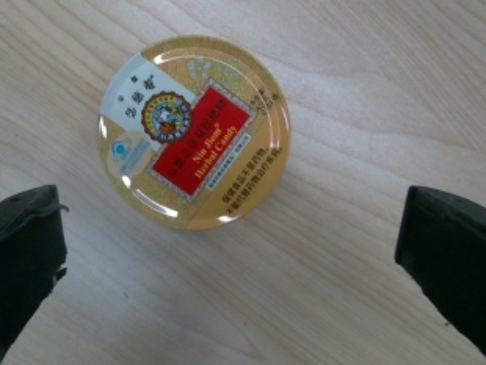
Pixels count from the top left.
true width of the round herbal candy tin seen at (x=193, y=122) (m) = 0.067
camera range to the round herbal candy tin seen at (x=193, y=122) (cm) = 12.2
